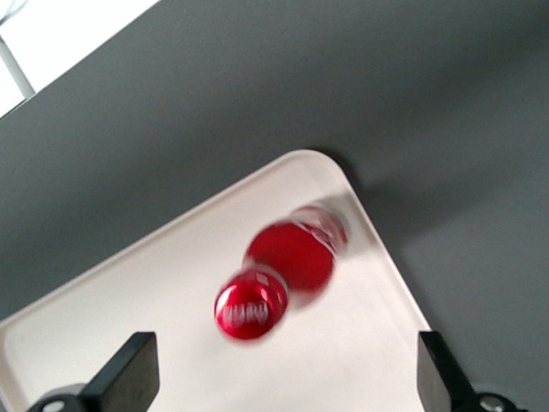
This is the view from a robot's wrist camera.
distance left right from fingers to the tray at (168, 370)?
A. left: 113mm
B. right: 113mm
A
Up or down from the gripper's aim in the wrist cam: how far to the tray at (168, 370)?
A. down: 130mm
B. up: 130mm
A
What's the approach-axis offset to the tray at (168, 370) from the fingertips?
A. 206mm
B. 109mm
A
